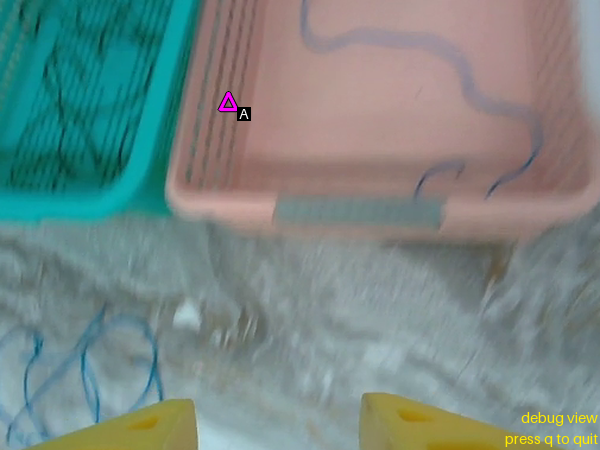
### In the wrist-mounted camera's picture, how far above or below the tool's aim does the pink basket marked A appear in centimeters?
up 2.4 cm

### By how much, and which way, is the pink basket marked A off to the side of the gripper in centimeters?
left 3.0 cm

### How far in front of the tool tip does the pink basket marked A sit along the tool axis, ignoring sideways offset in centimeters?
26.0 cm

